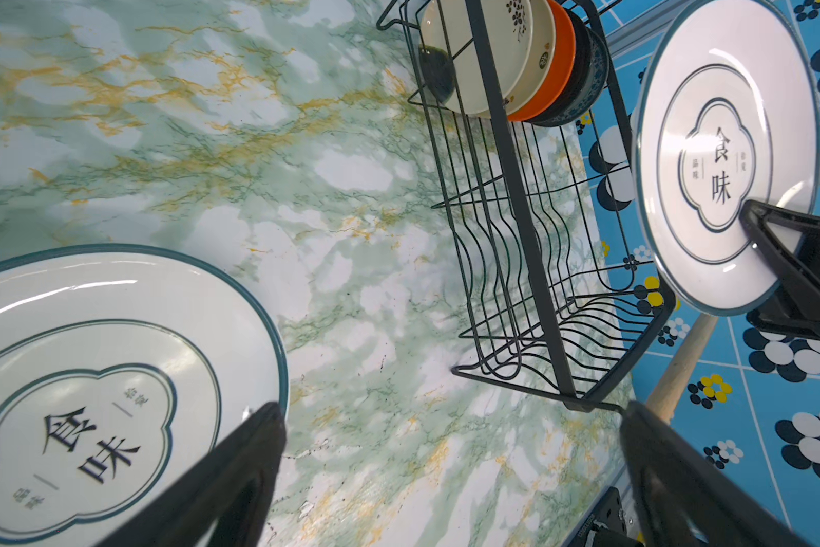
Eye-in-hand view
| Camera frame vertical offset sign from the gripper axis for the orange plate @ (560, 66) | up |
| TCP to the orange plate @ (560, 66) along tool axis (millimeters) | 400 |
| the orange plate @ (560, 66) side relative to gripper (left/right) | right |
